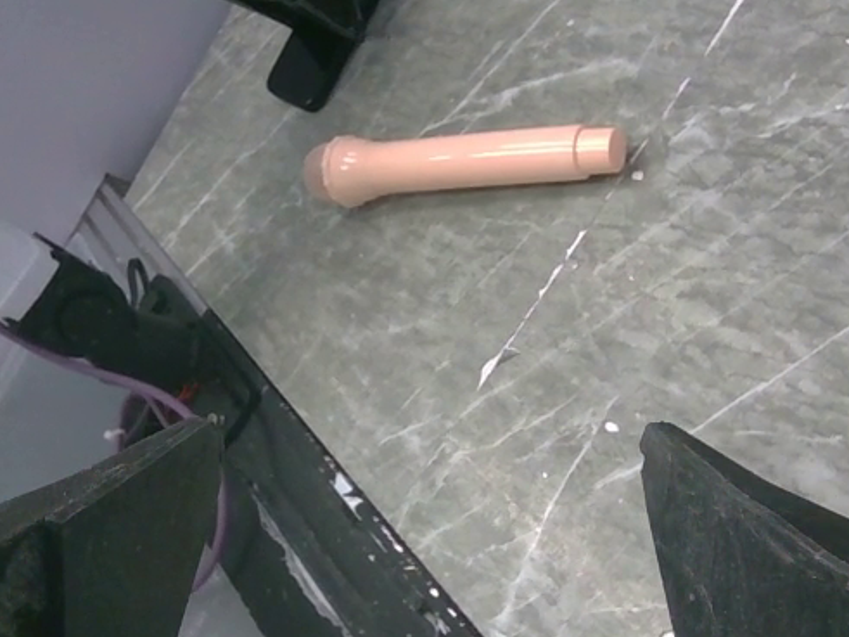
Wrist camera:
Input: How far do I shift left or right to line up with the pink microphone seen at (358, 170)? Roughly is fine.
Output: left: 61 mm
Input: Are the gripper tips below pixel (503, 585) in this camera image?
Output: nope
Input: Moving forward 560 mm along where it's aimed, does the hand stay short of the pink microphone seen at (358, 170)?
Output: nope
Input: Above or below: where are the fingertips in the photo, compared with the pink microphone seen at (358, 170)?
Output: below
